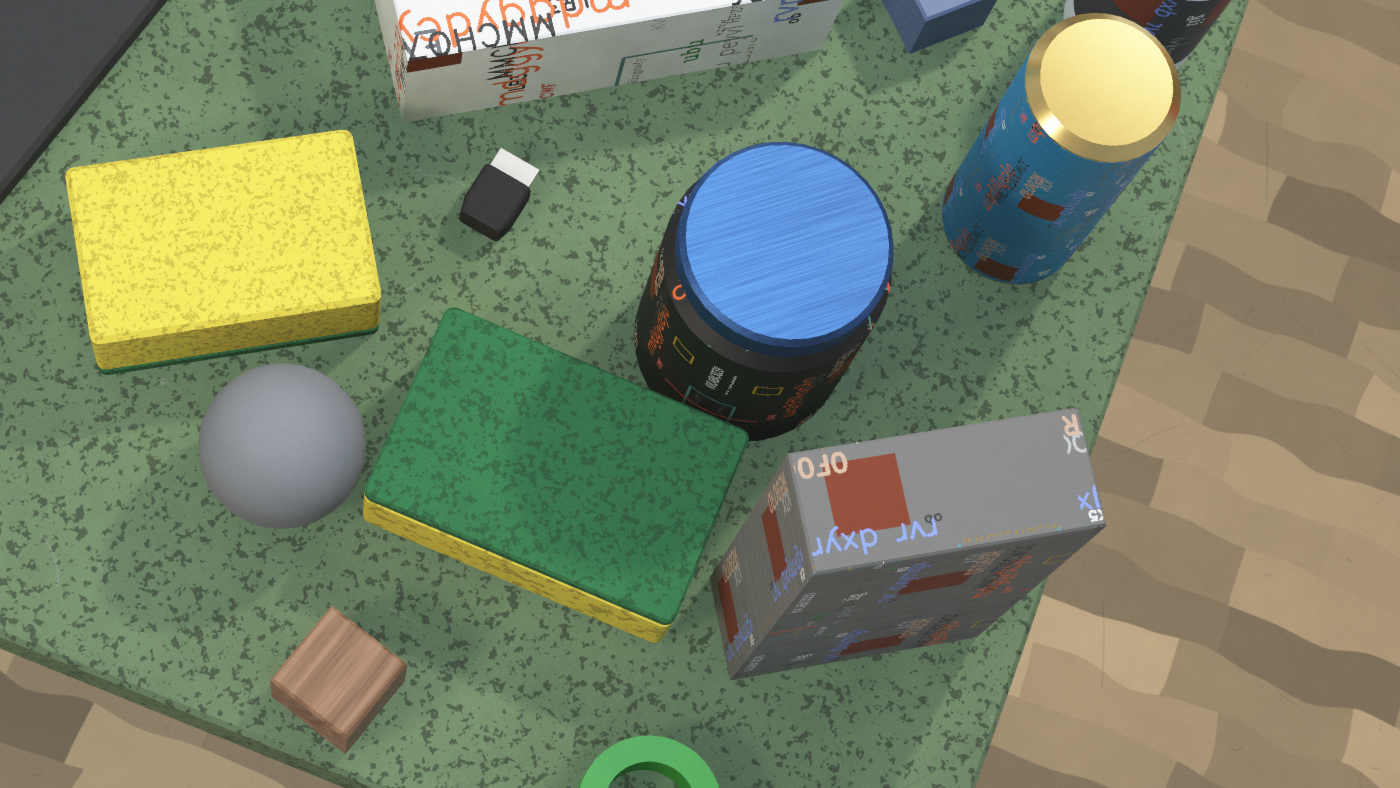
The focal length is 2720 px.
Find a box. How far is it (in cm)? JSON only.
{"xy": [903, 541], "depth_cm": 80.3}
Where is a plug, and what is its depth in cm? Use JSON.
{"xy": [498, 195], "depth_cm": 98.3}
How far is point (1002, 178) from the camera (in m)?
0.940
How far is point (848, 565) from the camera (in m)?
0.799
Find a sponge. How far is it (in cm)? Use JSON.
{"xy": [553, 475], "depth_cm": 93.2}
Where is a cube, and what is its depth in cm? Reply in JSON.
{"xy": [338, 679], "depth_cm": 90.7}
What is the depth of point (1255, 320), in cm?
184.6
